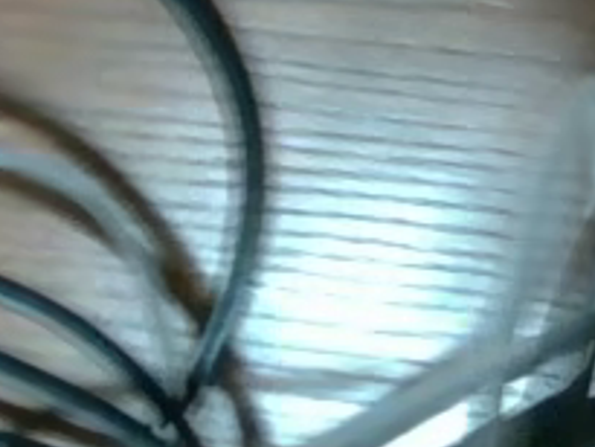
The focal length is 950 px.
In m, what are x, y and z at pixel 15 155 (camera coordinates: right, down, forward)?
(-0.047, -0.011, 0.171)

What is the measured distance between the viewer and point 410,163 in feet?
0.501

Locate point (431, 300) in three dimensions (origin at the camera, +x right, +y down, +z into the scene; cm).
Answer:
(2.3, 1.3, 16.0)

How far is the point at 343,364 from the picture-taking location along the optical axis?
170 millimetres

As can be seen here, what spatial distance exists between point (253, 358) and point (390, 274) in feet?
0.103

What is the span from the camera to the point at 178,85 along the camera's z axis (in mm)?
158

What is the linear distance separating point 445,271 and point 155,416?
6.3 cm

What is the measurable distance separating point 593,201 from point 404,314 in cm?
3.8

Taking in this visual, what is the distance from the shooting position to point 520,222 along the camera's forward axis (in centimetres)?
15.1

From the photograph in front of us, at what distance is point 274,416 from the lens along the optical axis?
0.177 meters

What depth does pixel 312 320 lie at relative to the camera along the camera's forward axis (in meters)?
0.168

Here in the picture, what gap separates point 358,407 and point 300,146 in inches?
1.93

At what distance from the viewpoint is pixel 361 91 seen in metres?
0.150

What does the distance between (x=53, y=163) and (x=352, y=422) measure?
0.068m

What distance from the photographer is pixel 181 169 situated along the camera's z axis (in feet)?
0.537

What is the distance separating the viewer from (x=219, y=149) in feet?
0.526

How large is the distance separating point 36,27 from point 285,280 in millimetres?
57

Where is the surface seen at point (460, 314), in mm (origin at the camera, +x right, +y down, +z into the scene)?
(28, 16, 160)
